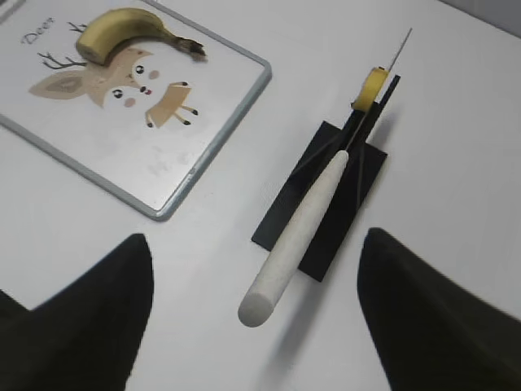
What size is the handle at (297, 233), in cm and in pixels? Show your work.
Physical size ~ 13.2 cm
Opposite edges: (246, 326), (344, 152)
Apparent size = sqrt((344 - 246)**2 + (326 - 152)**2) = 200 px
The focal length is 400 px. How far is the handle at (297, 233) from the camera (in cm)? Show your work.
Distance = focal length * physical size / apparent size = 400 * 13.2 / 200 = 26.4 cm
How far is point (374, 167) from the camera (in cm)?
42.3
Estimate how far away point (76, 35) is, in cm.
46.7
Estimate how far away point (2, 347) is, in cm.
6.7
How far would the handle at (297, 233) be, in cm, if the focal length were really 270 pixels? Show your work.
Distance = focal length * physical size / apparent size = 270 * 13.2 / 200 = 17.8 cm
